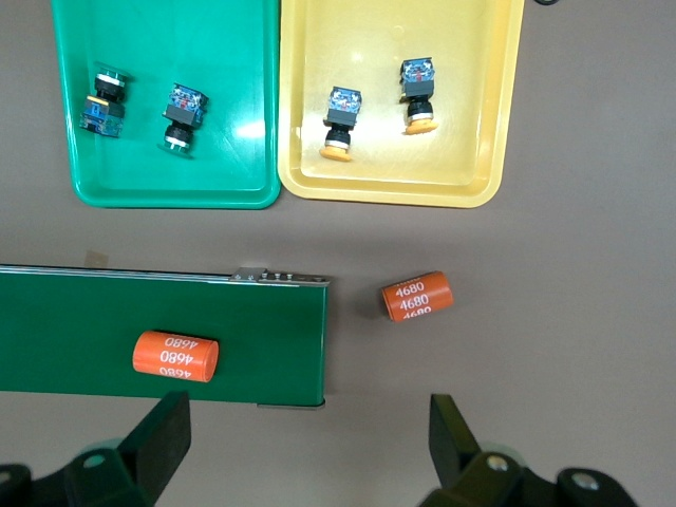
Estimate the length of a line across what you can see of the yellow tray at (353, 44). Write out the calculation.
Actual size ≈ 26.3 cm
Edge pixels: (280, 100), (510, 104)
Apparent size = √((510 − 280)² + (104 − 100)²) = 230 px
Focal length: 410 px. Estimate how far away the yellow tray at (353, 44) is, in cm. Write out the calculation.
Distance = focal length × actual size / apparent size = 410 × 26.3 / 230 = 46.9 cm
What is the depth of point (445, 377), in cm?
55.9
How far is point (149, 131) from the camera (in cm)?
50.1
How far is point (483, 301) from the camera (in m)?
0.537
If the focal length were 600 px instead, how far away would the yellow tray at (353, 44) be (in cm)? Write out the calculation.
Distance = focal length × actual size / apparent size = 600 × 26.3 / 230 = 68.6 cm
